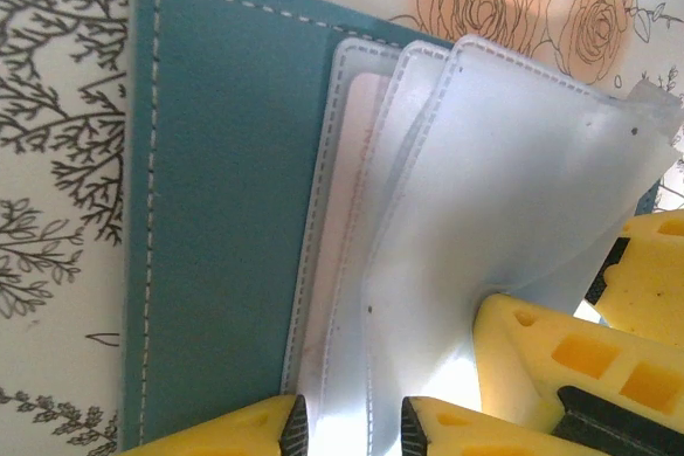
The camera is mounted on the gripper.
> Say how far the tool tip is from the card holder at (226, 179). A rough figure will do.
Approx. 5 cm
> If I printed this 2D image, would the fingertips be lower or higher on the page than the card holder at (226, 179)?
Lower
